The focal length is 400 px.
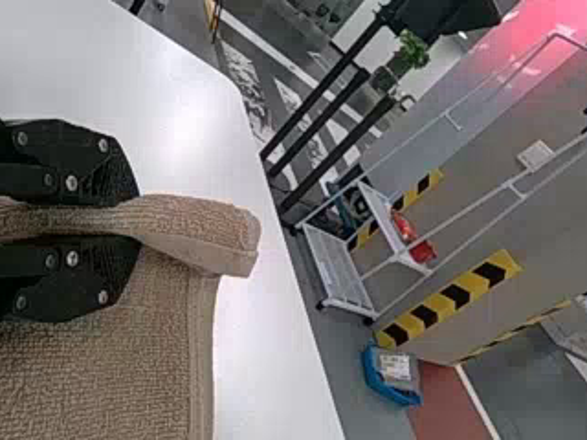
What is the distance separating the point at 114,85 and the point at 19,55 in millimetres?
108

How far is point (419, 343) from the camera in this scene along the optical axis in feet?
7.388

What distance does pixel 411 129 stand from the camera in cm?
250.5

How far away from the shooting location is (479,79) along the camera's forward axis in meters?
2.332

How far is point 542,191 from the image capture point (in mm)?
1817

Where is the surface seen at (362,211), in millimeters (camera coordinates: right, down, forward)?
(448, -54, 2646)

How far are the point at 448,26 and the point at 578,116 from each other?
0.712 meters

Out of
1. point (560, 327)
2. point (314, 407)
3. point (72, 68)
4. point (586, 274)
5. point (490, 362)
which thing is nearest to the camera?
point (314, 407)

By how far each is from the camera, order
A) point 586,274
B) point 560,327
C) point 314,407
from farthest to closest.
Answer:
point 560,327 > point 586,274 > point 314,407

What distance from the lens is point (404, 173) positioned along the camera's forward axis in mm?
2398

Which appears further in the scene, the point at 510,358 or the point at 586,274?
the point at 510,358

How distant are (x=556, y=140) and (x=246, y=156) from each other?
71.83 inches

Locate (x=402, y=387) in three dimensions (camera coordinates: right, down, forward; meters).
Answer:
(0.502, 0.777, 1.861)

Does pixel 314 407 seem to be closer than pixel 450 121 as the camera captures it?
Yes

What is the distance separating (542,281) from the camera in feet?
6.612

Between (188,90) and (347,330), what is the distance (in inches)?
67.30

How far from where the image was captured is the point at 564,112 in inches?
74.48

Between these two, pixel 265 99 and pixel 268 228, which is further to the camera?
pixel 265 99

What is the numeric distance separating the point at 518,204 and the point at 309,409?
1720mm

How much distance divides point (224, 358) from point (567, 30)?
103.73 inches

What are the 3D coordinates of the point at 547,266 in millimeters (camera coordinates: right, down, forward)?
(1198, 222, 1925)

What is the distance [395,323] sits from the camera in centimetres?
213.4

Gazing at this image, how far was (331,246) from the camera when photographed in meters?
2.402
